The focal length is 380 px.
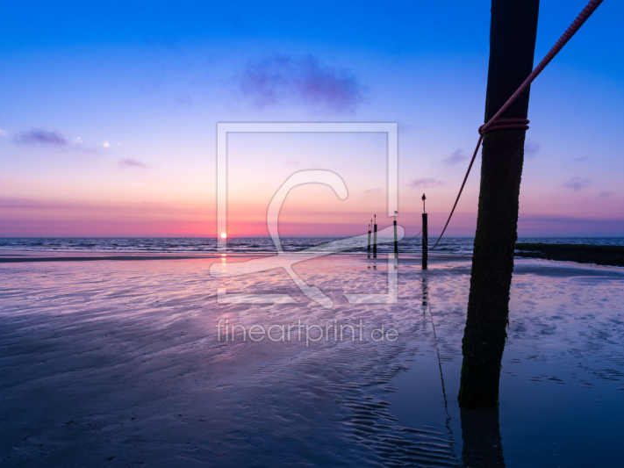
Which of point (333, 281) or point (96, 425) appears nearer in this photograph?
point (96, 425)

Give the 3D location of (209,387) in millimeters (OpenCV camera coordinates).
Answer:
(-1192, 1783, 4405)

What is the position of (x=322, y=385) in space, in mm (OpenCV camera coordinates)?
(123, 1802, 4520)

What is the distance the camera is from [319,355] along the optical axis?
5.69 m

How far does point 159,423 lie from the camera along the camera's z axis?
3531mm

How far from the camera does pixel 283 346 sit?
20.2 ft

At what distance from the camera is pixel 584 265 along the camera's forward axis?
941 inches

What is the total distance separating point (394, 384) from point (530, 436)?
1.53m

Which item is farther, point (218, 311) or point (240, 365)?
point (218, 311)

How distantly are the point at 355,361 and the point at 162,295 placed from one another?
7.36m

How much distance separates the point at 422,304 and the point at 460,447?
688 centimetres

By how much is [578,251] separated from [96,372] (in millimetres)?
39628

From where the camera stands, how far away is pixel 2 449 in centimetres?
308

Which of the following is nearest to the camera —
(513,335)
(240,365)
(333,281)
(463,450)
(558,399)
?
(463,450)

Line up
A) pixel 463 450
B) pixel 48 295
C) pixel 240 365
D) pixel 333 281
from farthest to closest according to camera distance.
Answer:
pixel 333 281 > pixel 48 295 > pixel 240 365 > pixel 463 450

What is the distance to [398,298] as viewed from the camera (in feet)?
35.4

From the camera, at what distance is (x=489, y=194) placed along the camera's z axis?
3.44 meters

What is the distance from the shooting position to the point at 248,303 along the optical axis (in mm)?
9978

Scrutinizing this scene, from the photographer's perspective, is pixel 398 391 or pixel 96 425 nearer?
pixel 96 425

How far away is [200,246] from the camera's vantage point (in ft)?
210

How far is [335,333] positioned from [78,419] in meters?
4.35

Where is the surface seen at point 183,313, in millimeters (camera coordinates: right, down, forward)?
(-2879, 1779, 8524)

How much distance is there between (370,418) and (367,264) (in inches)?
802
